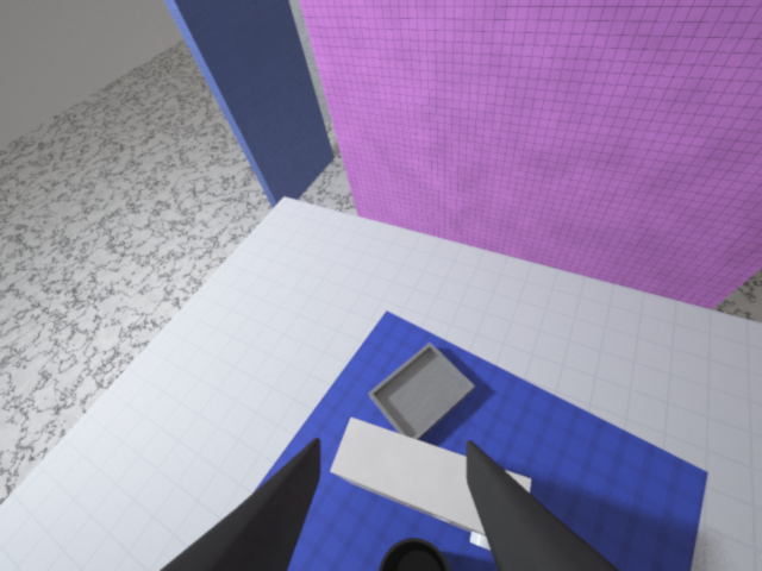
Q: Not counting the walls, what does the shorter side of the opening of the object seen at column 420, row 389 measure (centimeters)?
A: 6.2
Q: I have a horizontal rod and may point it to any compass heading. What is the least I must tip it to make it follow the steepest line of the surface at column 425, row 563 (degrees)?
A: 1
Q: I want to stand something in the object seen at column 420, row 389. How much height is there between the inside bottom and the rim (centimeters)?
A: 1.0
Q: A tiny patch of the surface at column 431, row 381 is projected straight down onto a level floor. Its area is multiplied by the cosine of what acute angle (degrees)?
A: 0
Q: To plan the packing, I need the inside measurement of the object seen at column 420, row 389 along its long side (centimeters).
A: 8.5
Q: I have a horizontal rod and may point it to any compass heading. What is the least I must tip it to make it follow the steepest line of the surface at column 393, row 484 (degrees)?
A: 0
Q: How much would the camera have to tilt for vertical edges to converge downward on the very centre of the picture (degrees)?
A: 37
